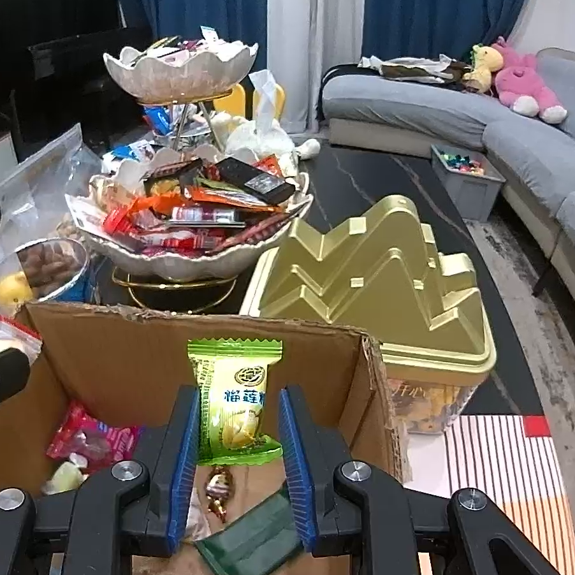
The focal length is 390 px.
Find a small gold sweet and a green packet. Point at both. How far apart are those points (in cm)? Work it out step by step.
Small gold sweet: pixel (218, 489), depth ~ 27.2 cm
Green packet: pixel (236, 400), depth ~ 11.9 cm
Offset across the image ~ 11.8 cm
Depth offset = 27.2 - 11.9 = 15.3 cm
Total distance = sqrt(offset across the image**2 + depth offset**2) = sqrt(11.8**2 + 15.3**2) = 19.3 cm
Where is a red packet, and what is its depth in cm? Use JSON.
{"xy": [94, 435], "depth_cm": 27.9}
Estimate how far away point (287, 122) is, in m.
2.321
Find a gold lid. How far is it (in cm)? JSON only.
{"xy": [375, 273], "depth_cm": 25.8}
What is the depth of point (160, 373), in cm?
26.3
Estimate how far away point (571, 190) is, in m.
0.821
